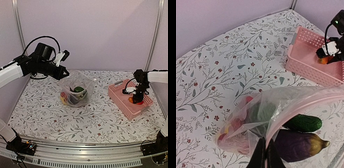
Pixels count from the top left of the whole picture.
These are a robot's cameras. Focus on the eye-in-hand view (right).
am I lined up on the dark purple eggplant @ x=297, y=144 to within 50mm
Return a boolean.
False
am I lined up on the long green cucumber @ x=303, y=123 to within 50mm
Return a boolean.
False
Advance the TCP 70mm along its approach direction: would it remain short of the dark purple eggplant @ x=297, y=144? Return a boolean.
False
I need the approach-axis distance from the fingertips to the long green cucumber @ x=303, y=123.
Roughly 89mm
